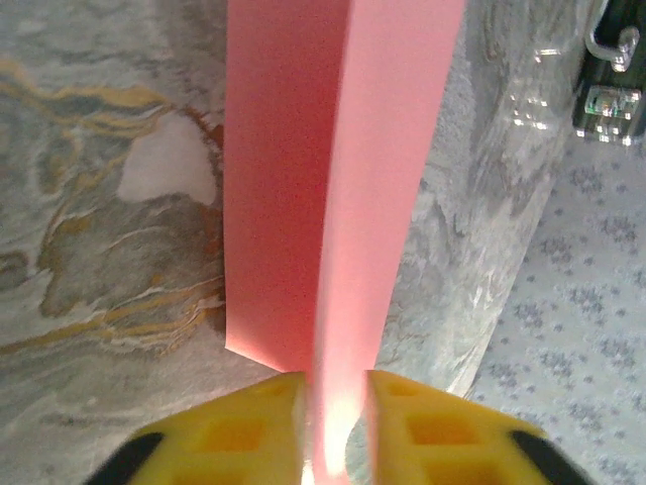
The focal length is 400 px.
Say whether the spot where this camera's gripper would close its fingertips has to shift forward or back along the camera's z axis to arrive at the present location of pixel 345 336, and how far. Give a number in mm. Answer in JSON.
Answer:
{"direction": "forward", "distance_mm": 45}

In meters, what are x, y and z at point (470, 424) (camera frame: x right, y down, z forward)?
(0.024, 0.030, 0.065)

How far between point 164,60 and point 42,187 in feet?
0.10

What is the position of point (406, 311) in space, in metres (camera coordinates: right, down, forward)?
(0.045, 0.039, 0.227)

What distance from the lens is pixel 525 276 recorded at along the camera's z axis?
64.3cm

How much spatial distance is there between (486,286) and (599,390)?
0.36 meters

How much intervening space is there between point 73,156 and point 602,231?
684mm

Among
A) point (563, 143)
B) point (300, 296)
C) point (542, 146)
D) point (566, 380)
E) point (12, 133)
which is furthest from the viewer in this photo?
point (566, 380)

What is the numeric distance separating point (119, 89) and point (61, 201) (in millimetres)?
21

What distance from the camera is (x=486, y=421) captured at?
0.07m

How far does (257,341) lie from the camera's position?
108 mm

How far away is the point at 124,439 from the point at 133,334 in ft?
0.09

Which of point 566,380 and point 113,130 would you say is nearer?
point 113,130

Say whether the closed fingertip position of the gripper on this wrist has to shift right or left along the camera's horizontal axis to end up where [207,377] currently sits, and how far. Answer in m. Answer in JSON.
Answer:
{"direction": "left", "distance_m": 0.034}

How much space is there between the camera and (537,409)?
642 mm

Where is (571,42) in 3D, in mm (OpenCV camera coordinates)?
(198, -163, 319)

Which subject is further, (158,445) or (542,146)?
(542,146)

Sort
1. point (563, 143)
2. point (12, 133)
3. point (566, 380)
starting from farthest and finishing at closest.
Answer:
point (566, 380)
point (563, 143)
point (12, 133)

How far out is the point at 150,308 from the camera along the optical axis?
0.279 ft

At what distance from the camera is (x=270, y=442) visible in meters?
0.06

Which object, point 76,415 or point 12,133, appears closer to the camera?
point 12,133

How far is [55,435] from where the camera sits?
78 millimetres

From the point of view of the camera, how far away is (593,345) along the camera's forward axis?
0.59 metres

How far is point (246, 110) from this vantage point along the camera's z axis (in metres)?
0.08

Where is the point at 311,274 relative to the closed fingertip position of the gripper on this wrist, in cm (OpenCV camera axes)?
(-0.5, -2.7, 0.5)

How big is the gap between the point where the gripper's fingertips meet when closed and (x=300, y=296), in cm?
2.4

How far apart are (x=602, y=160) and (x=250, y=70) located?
2.158 ft
